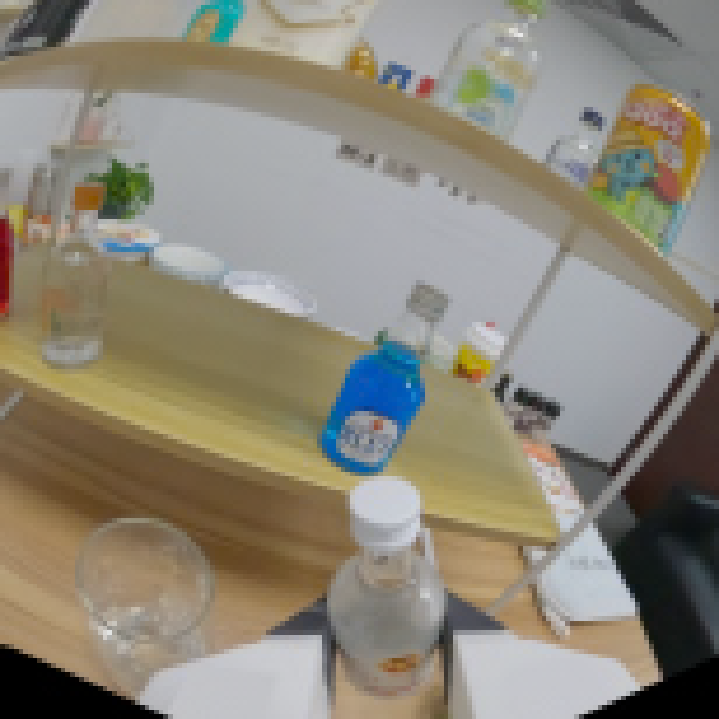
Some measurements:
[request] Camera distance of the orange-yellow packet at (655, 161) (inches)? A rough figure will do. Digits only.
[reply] 5
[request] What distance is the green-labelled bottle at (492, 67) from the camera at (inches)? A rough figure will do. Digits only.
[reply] 5
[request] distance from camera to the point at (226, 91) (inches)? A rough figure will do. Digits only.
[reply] 7
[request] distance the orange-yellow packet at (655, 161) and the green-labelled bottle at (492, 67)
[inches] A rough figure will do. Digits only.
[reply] 3
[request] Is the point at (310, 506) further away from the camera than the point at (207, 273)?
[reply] No
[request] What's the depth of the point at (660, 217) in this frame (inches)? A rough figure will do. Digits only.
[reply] 6
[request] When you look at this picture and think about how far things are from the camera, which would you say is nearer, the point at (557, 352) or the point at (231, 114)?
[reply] point at (231, 114)
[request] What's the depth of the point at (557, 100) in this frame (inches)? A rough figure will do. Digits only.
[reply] 62
